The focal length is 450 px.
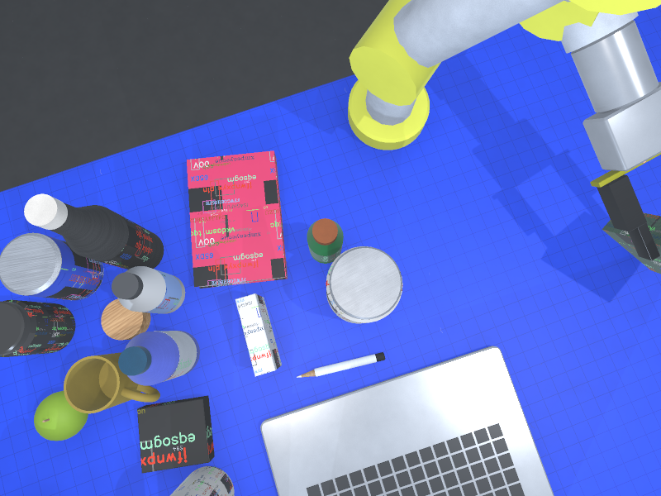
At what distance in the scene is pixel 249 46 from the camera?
172.4cm

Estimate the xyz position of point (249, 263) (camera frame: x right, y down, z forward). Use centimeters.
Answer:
(-10.9, 2.1, 61.2)

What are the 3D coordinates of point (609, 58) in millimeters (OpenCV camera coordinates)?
(278, -189, 451)

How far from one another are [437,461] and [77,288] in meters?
0.514

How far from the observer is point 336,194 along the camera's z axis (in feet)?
2.155

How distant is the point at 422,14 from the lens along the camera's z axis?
0.421m

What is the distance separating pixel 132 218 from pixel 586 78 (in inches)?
23.45

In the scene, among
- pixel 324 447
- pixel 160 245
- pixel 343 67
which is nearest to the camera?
pixel 324 447

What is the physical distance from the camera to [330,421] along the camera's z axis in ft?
1.940

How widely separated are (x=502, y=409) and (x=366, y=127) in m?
0.423

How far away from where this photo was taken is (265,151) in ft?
2.098

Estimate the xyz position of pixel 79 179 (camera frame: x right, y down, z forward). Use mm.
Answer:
(-365, -99, 658)

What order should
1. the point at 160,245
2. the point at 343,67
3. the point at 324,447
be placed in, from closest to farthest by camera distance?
the point at 324,447 < the point at 160,245 < the point at 343,67

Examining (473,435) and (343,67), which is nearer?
(473,435)

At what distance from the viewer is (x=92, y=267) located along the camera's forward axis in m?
0.602

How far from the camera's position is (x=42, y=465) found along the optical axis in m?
0.591

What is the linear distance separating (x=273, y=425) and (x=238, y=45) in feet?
5.055

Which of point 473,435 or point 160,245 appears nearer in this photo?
point 473,435

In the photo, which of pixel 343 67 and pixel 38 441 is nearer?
pixel 38 441

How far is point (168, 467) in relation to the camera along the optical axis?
564 mm

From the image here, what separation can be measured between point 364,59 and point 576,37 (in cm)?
21.4

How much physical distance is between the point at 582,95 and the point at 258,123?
493 mm

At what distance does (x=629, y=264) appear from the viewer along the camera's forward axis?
0.642m
